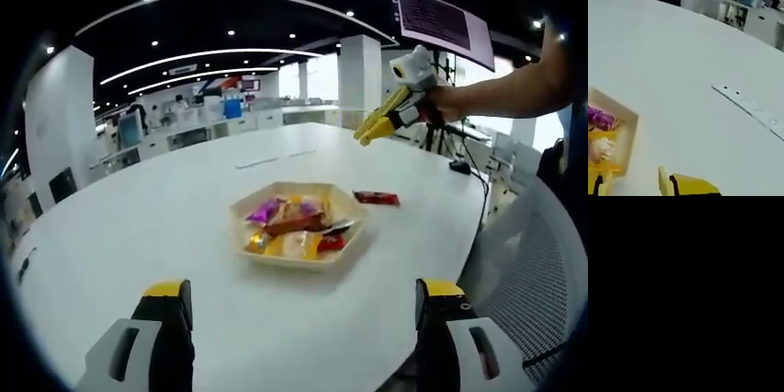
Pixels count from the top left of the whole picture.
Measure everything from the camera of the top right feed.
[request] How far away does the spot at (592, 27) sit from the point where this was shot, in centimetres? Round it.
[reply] 68 cm
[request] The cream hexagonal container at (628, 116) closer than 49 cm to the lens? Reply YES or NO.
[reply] YES
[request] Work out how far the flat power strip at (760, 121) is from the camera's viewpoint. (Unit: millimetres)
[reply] 412 mm
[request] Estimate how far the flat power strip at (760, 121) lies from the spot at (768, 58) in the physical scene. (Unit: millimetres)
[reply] 439 mm
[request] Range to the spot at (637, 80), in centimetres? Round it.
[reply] 44 cm
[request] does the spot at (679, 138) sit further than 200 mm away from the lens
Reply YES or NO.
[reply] YES
